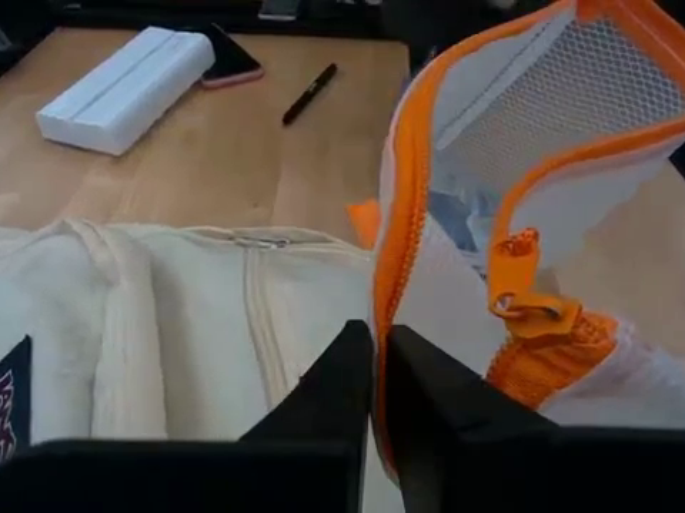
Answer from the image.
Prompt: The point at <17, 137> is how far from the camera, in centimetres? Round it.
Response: About 45 centimetres from the camera.

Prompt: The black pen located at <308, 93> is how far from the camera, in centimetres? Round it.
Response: About 52 centimetres from the camera.

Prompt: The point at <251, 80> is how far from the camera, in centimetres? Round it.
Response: About 54 centimetres from the camera.

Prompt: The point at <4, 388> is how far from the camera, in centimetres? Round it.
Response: About 18 centimetres from the camera.

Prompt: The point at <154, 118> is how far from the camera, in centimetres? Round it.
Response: About 46 centimetres from the camera.

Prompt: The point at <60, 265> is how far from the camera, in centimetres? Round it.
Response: About 20 centimetres from the camera.

